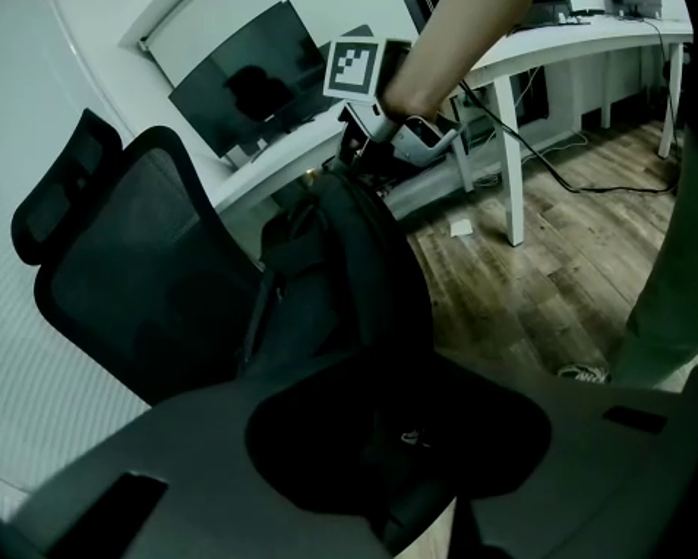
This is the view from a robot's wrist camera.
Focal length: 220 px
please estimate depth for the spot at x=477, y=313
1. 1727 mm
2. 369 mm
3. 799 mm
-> 3. 799 mm
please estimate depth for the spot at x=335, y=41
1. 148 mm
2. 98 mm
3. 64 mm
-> 1. 148 mm
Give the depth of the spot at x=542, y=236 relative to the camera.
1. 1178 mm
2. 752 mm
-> 2. 752 mm
